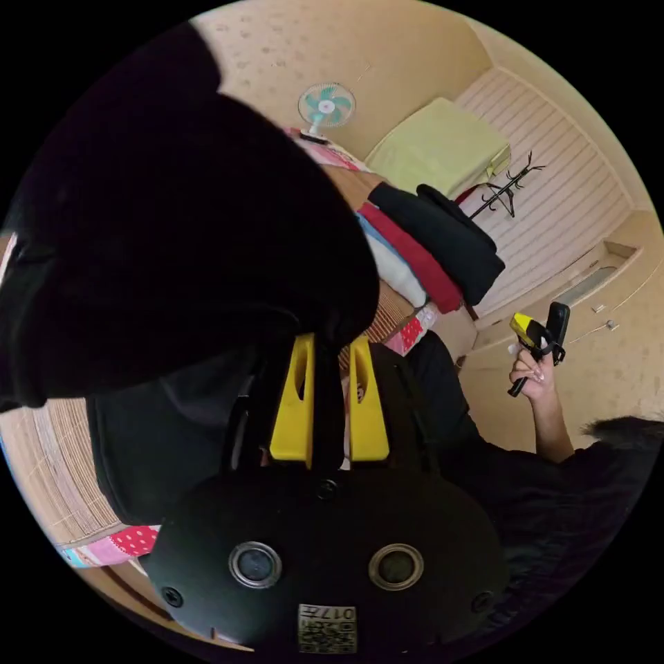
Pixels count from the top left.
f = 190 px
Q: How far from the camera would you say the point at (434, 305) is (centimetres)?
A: 52.8
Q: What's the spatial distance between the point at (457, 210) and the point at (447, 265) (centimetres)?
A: 24.5
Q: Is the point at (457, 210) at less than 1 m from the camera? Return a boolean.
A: true
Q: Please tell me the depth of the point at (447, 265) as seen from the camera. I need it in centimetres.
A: 42.5
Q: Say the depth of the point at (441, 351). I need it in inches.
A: 19.3
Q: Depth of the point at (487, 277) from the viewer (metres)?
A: 0.402
